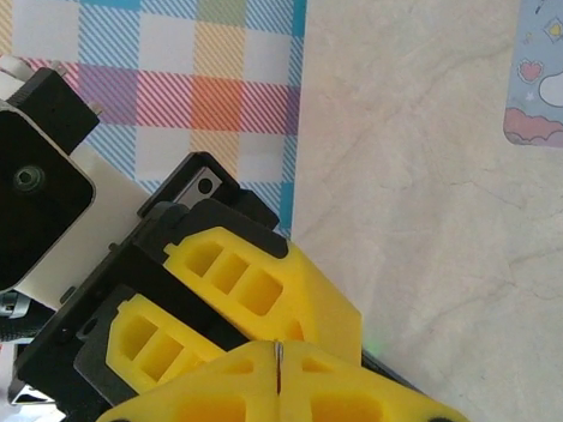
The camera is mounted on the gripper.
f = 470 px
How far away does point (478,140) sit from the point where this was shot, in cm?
44.7 centimeters
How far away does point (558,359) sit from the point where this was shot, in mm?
382 millimeters
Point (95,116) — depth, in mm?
144 millimeters
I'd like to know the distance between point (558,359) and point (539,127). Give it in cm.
19.4 centimeters
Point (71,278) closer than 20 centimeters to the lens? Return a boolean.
True
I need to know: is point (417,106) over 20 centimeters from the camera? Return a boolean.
True
